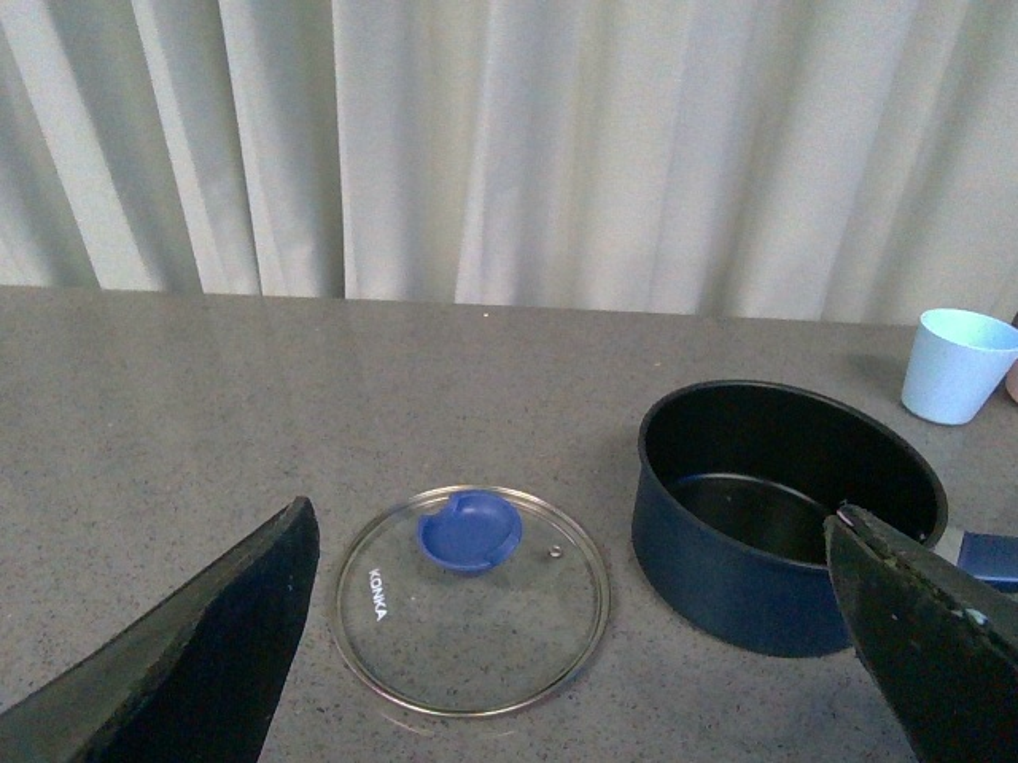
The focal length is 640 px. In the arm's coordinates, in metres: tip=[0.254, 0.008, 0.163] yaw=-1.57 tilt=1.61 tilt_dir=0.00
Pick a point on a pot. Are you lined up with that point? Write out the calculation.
Pot: pixel (786, 511)
Going straight down, the gripper lands: below the picture
Error right in the picture ≈ 0.196 m
Error up in the picture ≈ 0.273 m
Picture right, in the arm's axes = (cos(yaw), sin(yaw)) = (cos(-1.57), sin(-1.57)) = (0.001, -1.000)
Picture up, in the arm's axes = (-sin(yaw), cos(yaw)) = (1.000, 0.001)
Move = error right × picture right + error up × picture up = 0.196 × (0.001, -1.000) + 0.273 × (1.000, 0.001) = (0.273, -0.196) m
Target = tip + move = (0.254, 0.008) + (0.273, -0.196) = (0.527, -0.188) m
Length of the move = √(0.273² + (-0.196)²) = 0.336 m
Lined up (within 0.02 m)? 0.336 ≥ 0.02, so no
